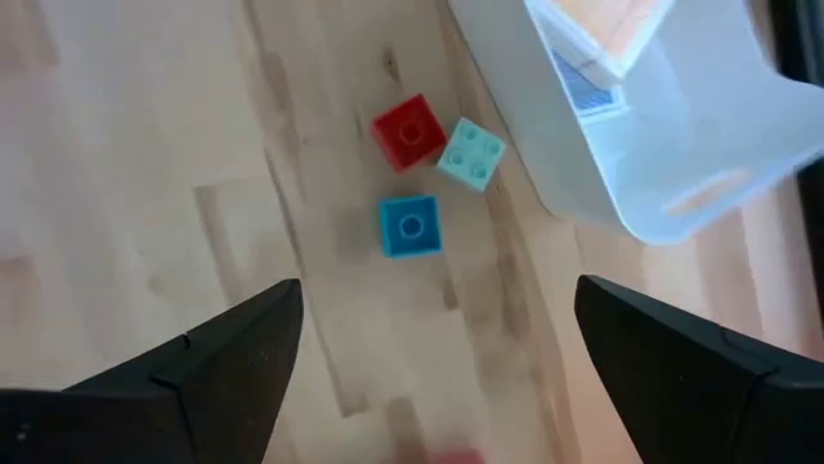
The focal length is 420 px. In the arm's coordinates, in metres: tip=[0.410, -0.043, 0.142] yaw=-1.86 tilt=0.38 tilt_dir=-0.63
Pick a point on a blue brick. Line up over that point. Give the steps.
Blue brick: pixel (410, 223)
Going straight down, the gripper lands at: (395, 260)
Offset right in the picture ≈ 0.006 m
Offset up in the picture ≈ 0.023 m
Picture right, in the arm's axes = (cos(yaw), sin(yaw)) = (cos(-1.86), sin(-1.86)) = (-0.285, -0.958)
Picture up, in the arm's axes = (-sin(yaw), cos(yaw)) = (0.958, -0.285)
Move = offset right × picture right + offset up × picture up = 0.006 × (-0.285, -0.958) + 0.023 × (0.958, -0.285) = (0.020, -0.012) m
Goal = tip + move = (0.410, -0.043) + (0.020, -0.012) = (0.430, -0.055) m
Length of the move = √(0.020² + (-0.012)²) = 0.023 m
Lined up before moving (within 0.02 m)? 0.023 ≥ 0.02, so no
